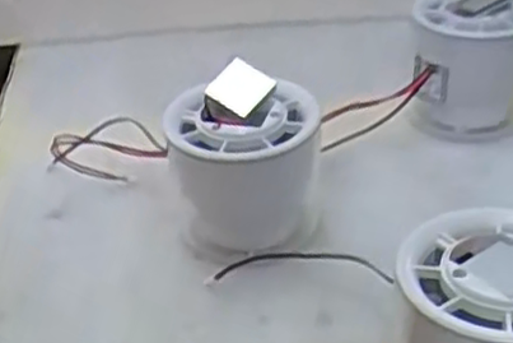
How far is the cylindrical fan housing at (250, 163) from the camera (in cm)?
32.9
